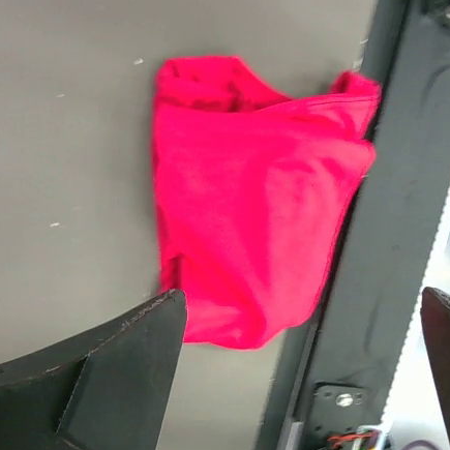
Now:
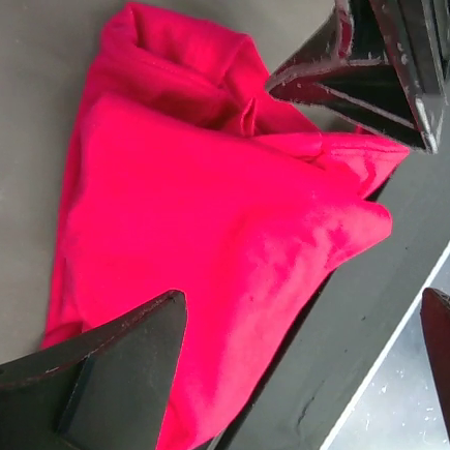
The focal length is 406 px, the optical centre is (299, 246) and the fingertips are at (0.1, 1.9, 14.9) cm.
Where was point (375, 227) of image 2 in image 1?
[359, 153]
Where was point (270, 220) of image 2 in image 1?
[276, 161]
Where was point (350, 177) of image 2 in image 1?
[331, 124]
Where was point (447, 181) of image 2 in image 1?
[433, 120]
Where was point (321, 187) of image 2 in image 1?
[308, 134]
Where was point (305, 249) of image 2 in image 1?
[310, 178]
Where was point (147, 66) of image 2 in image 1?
[181, 90]
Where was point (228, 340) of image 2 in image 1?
[270, 250]
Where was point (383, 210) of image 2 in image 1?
[363, 141]
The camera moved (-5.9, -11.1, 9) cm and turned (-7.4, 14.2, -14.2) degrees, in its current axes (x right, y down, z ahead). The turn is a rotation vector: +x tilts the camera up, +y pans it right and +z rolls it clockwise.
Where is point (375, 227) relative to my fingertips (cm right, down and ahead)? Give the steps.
Same point in image 1: (359, 153)
Lens distortion: small
Without the rotation = (359, 153) rotated by (7.4, -14.2, 14.2) degrees = (287, 103)
Disparity in y = 103 - 227 = -124 px
Pixels from centre = 103 - 246 = -143 px
Depth = (focal length × move down - pixels from centre × move ahead) / disparity = (406 × (-11.1) - (-143) × 9) / (-124) = (-4506.6 - (-1287)) / (-124) = -3219.6 / (-124) = 26.0 cm
Right of the camera = (x - centre x) × depth / focal length = (375 - 299) × 26.0 / 406 = 4.9 cm
Down from the camera = (y - centre y) × depth / focal length = (227 - 246) × 26.0 / 406 = -1.2 cm
Offset = (right, down, depth) - fingertips = (4.9, -1.2, 26.0) - (0.1, 1.9, 14.9) = (4.8, -3.1, 11.1) cm
Would closing now pinch that exact spot? no
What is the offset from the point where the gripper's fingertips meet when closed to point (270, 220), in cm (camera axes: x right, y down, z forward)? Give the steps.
Same point in image 1: (276, 161)
Lens distortion: small
Without the rotation = (276, 161) rotated by (7.4, -14.2, 14.2) degrees = (200, 84)
Disparity in y = 84 - 220 = -136 px
Pixels from centre = 84 - 246 = -162 px
Depth = (focal length × move down - pixels from centre × move ahead) / disparity = (406 × (-11.1) - (-162) × 9) / (-136) = (-4506.6 - (-1458)) / (-136) = -3048.6 / (-136) = 22.4 cm
Right of the camera = (x - centre x) × depth / focal length = (270 - 299) × 22.4 / 406 = -1.6 cm
Down from the camera = (y - centre y) × depth / focal length = (220 - 246) × 22.4 / 406 = -1.4 cm
Offset = (right, down, depth) - fingertips = (-1.6, -1.4, 22.4) - (0.1, 1.9, 14.9) = (-1.7, -3.3, 7.5) cm
Would closing now pinch that exact spot? no
